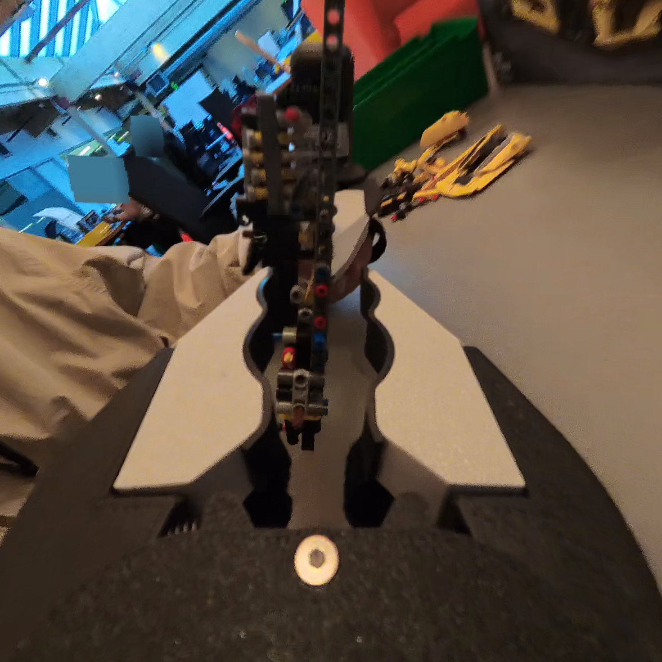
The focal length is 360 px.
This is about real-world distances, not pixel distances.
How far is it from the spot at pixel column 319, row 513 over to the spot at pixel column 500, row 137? 420 millimeters
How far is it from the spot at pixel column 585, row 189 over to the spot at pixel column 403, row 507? 354 millimeters
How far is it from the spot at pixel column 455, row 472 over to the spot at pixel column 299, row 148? 121 millimeters
